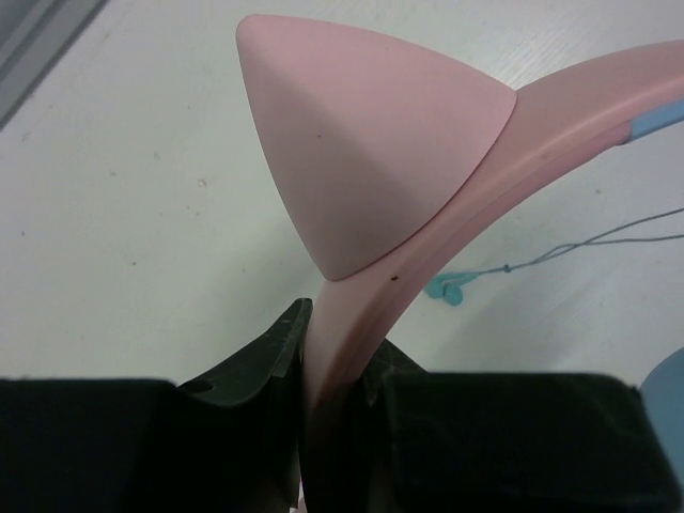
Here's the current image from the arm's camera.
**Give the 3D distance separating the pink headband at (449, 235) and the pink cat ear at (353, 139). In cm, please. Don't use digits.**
two centimetres

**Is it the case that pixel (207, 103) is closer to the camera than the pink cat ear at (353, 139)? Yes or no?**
no

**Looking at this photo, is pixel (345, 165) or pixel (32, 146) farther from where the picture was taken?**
pixel (32, 146)

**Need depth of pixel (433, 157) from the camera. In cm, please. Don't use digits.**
seven centimetres

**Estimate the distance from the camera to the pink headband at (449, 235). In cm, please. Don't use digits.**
seven centimetres

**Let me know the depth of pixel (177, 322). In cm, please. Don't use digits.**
thirty-eight centimetres

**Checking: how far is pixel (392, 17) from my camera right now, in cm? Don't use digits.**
thirty-three centimetres

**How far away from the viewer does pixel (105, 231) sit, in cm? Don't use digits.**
thirty-seven centimetres

